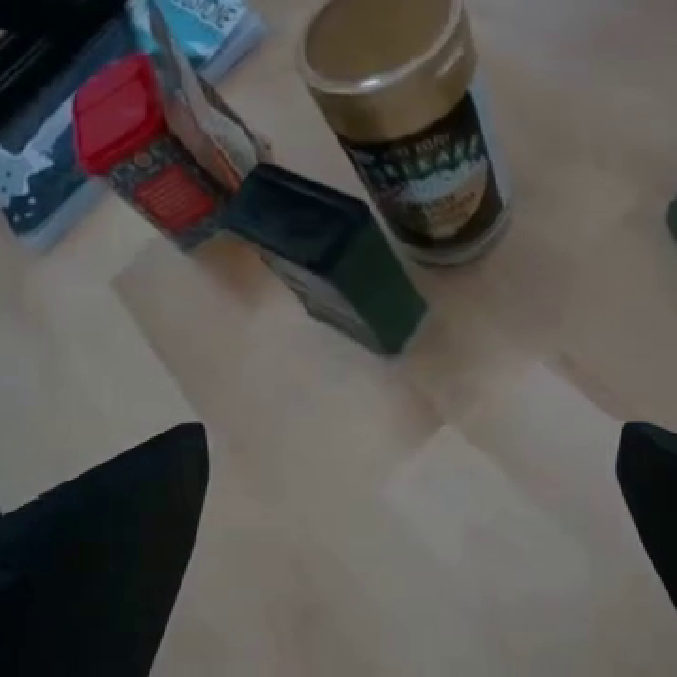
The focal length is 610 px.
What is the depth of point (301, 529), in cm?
25.9
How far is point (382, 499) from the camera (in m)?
0.25
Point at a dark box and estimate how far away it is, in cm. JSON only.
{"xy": [333, 254], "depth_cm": 21.3}
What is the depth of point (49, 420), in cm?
34.0
